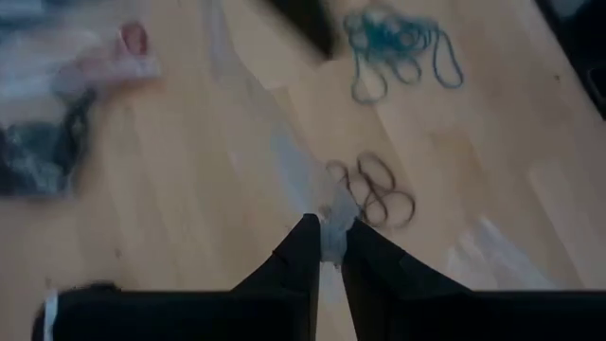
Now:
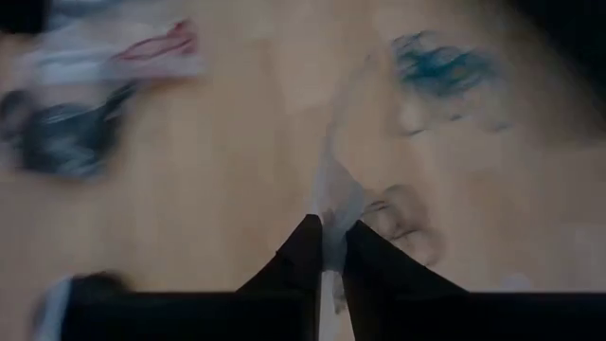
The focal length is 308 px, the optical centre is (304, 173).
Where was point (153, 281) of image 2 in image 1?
[146, 282]
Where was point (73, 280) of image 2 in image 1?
[65, 294]
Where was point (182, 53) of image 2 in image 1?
[135, 56]
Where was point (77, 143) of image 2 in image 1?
[43, 160]
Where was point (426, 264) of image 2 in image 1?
[402, 223]
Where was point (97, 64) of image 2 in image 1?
[48, 78]
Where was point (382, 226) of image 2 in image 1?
[356, 195]
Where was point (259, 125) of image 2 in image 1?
[226, 116]
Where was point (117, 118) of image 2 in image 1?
[83, 129]
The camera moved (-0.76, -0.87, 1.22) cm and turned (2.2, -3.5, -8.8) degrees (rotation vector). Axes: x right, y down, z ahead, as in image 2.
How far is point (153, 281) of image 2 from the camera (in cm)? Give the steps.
Same point in image 1: (146, 282)
Lens distortion: small
With the camera's turn undone = (146, 282) rotated by (-2.2, 3.5, 8.8) degrees = (152, 268)
Parallax in y = 268 - 281 = -13 px
Pixels from centre = 268 - 173 = 95 px
Depth = (focal length · move down - pixels from centre · move ahead) / parallax = (308 · (-0.87) - 95 · 1.22) / (-13) = (-267.96 - 115.9) / (-13) = -383.86 / (-13) = 29.5 cm
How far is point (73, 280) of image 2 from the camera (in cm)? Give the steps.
Same point in image 1: (65, 294)
Lens distortion: small
With the camera's turn undone = (65, 294) rotated by (-2.2, 3.5, 8.8) degrees = (75, 266)
Parallax in y = 266 - 280 = -14 px
Pixels from centre = 266 - 173 = 93 px
Depth = (focal length · move down - pixels from centre · move ahead) / parallax = (308 · (-0.87) - 93 · 1.22) / (-14) = (-267.96 - 113.46) / (-14) = -381.42 / (-14) = 27.2 cm
